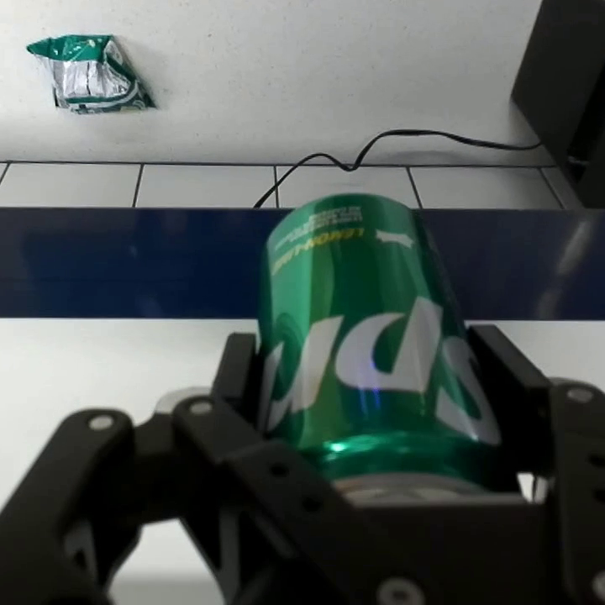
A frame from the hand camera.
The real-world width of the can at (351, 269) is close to 4.9 centimeters.
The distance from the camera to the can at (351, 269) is 15.3 centimeters.
